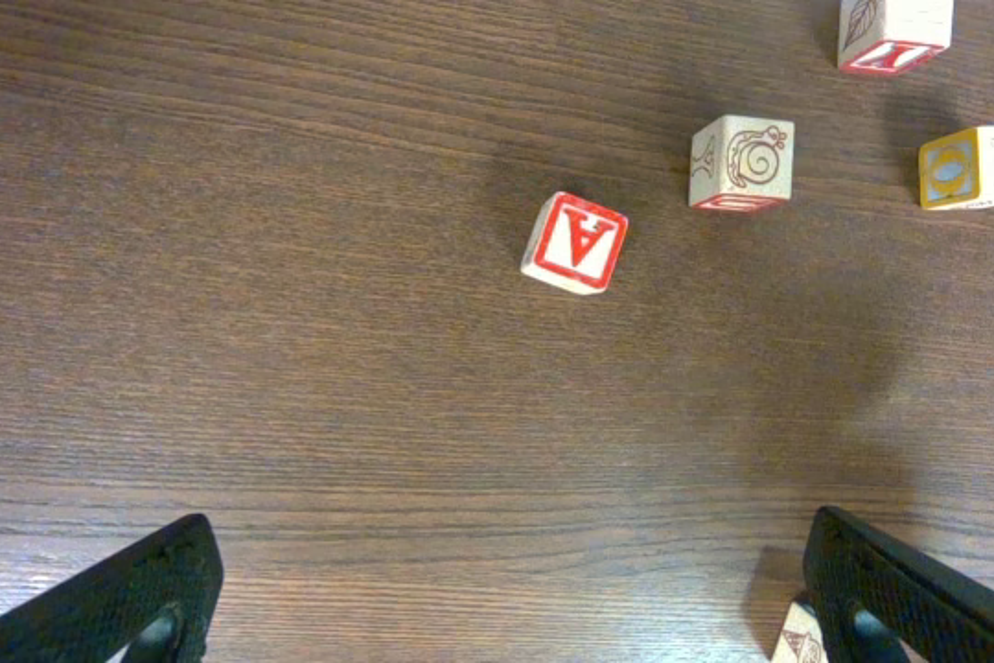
Quick check: width of the snail-print block at pixel (x=742, y=148)? A rough figure will do.
approximately 38mm

how far apart the snail-print block at pixel (x=742, y=148) and the red-faced cube at pixel (x=578, y=236)
A rough figure will do.
approximately 75mm

